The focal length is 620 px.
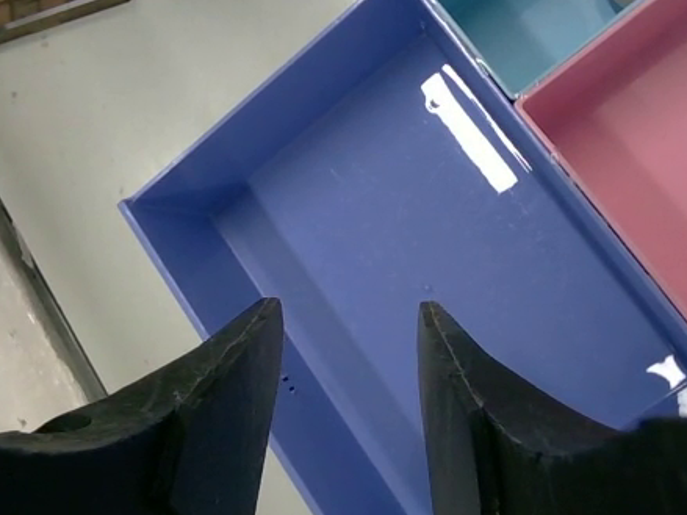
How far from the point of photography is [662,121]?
28.2cm

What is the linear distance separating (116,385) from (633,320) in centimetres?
29.2

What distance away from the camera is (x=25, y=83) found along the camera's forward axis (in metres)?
0.397

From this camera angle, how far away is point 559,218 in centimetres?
29.6

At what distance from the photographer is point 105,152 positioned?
379 mm

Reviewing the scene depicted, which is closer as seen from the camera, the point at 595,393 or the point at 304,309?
the point at 595,393

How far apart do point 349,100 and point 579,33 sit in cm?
12.1

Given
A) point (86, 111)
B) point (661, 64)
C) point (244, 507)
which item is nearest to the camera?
point (244, 507)

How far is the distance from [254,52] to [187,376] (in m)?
0.288

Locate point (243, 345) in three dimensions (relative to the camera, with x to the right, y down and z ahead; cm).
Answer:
(-1.8, 1.6, 11.2)

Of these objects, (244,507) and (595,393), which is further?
(595,393)

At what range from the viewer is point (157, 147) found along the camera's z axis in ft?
1.209

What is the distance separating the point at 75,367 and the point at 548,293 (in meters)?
0.284

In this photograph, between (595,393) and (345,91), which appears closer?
(595,393)

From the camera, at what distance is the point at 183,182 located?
11.89 inches

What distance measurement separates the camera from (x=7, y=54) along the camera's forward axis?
1.318 ft

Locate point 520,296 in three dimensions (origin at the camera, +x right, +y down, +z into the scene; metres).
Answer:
(0.088, 0.019, 0.303)

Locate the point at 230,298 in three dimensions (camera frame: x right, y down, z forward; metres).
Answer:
(-0.056, 0.020, 0.313)

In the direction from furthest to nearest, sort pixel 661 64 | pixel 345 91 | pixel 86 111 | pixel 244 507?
pixel 86 111
pixel 345 91
pixel 661 64
pixel 244 507

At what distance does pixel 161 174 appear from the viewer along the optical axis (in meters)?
0.286

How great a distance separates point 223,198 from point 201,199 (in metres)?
0.017

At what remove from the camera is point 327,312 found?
33.3 centimetres

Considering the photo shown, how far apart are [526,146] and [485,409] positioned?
0.218 metres
